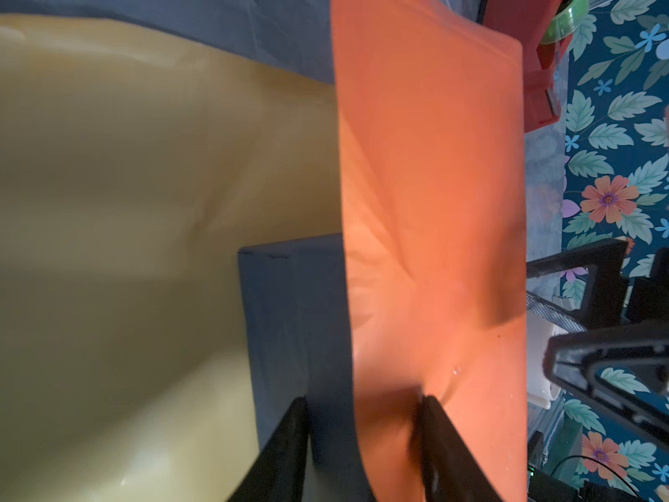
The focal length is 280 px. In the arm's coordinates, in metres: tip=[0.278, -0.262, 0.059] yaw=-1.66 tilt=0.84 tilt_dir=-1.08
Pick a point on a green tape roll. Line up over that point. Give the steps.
Green tape roll: pixel (555, 32)
Going straight down, the gripper lands at: (365, 416)
Offset right in the image ≈ 0.230 m
Offset up in the image ≈ 0.222 m
Image right, in the arm's axes = (cos(yaw), sin(yaw)) = (cos(-1.66), sin(-1.66)) = (-0.089, -0.996)
Image up, in the arm's axes = (-sin(yaw), cos(yaw)) = (0.996, -0.089)
Move = offset right * image right + offset up * image up = 0.230 * (-0.089, -0.996) + 0.222 * (0.996, -0.089) = (0.201, -0.249) m
New position = tip + move = (0.278, -0.262) + (0.201, -0.249) = (0.479, -0.511) m
Length of the move = sqrt(0.201^2 + (-0.249)^2) = 0.320 m
Lined up already (within 0.02 m)? 0.320 >= 0.02, so no
